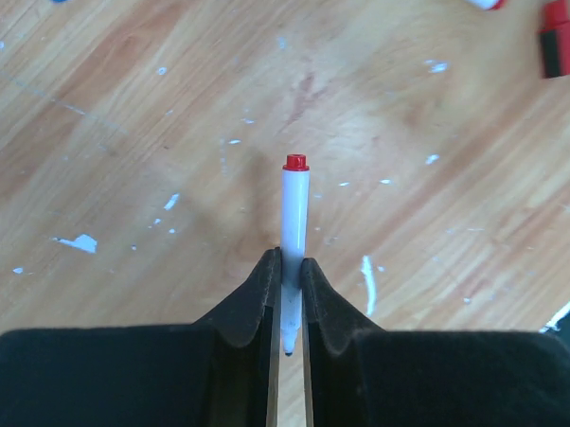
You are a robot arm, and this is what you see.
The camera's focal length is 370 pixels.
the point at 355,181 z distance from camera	6.9 in
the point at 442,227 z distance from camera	7.5 in
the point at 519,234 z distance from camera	7.9 in
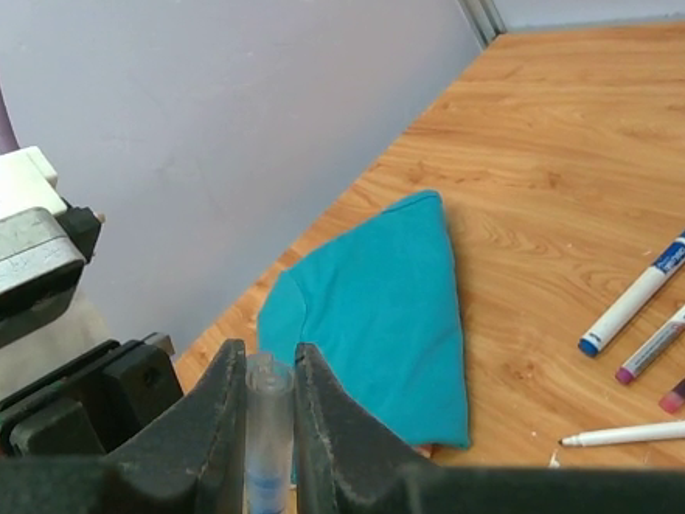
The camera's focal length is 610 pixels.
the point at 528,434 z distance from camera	17.4 in
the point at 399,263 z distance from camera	23.9 in
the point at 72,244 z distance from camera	7.0 in
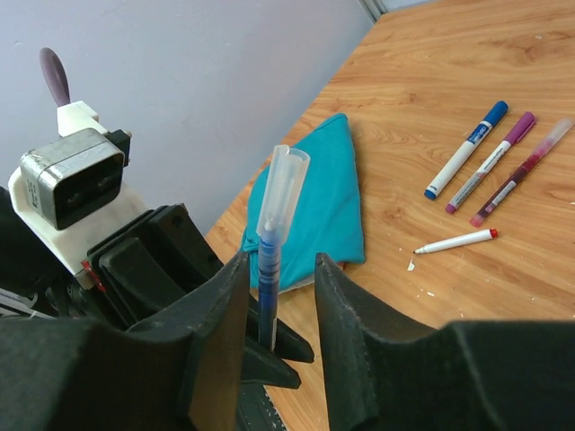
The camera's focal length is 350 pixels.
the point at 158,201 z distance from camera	30.5 in
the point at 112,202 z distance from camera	8.1 in
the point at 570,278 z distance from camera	11.1 in
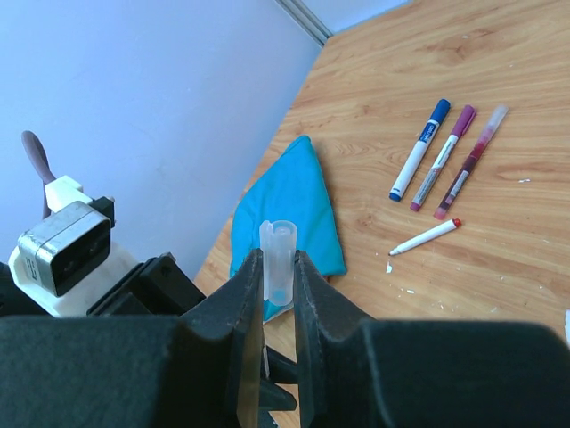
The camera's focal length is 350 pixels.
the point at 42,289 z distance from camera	7.7 in
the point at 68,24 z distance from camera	25.4 in
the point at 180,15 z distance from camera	29.0 in
